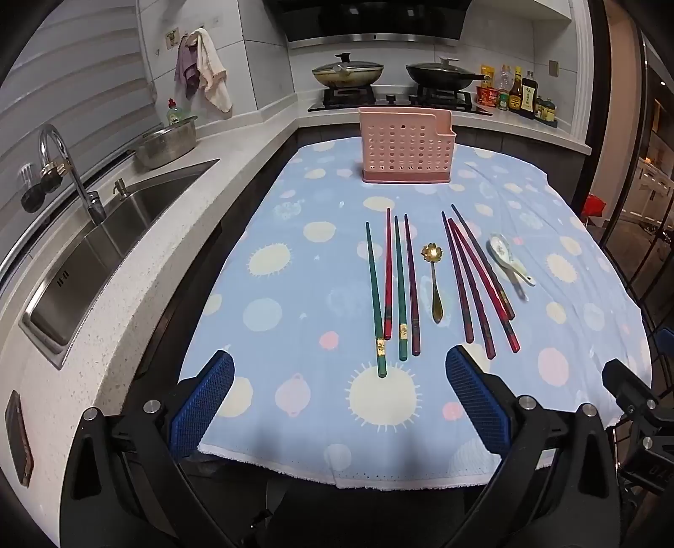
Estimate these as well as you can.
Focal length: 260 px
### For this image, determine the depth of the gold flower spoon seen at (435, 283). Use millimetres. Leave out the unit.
297

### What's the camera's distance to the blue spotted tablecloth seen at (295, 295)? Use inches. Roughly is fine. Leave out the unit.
12

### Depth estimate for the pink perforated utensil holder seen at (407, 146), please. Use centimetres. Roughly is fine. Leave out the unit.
43

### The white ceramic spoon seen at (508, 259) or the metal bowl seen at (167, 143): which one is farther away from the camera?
metal bowl

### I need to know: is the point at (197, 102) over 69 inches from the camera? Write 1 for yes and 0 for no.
0

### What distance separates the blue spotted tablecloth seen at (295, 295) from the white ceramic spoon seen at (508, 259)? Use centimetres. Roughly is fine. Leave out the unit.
29

